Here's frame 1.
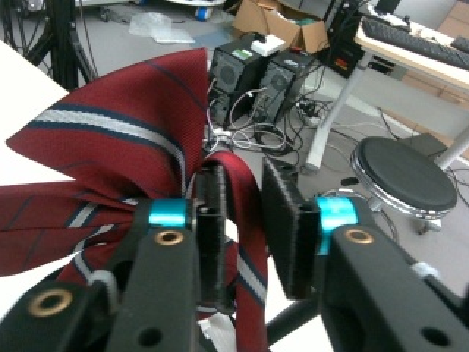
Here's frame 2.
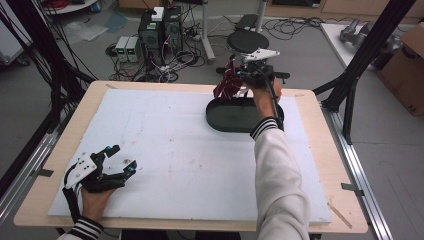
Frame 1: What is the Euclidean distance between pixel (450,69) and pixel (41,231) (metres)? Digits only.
1.30
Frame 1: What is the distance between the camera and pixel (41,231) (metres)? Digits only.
0.11
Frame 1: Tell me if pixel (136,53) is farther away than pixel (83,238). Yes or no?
Yes.
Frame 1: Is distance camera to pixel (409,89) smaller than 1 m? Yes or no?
No.
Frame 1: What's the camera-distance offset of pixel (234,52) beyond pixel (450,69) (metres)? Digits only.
0.34
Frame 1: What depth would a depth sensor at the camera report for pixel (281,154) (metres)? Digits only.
1.60
